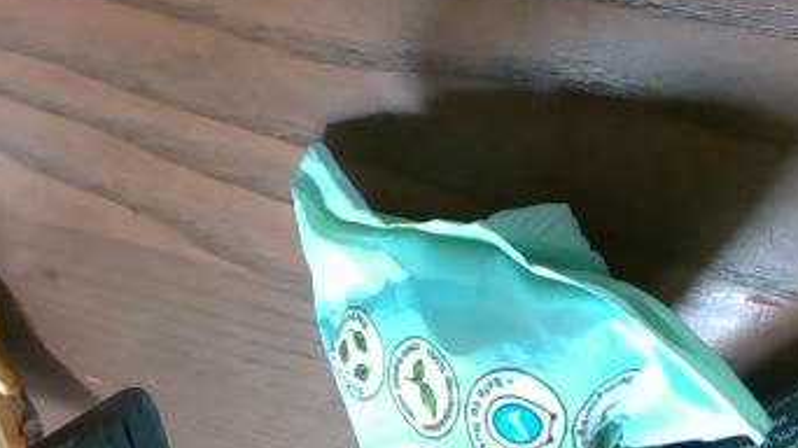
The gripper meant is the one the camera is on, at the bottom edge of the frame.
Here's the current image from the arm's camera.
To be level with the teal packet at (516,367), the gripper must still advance 0.007 m.
